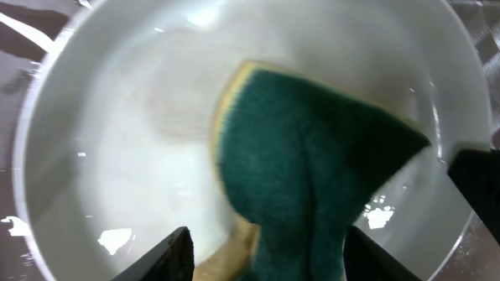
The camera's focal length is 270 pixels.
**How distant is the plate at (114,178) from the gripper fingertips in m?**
0.068m

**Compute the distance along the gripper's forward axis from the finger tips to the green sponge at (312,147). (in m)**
0.038m

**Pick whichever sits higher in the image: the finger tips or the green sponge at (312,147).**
the green sponge at (312,147)

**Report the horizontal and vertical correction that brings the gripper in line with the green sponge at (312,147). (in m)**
0.020m right; 0.018m up

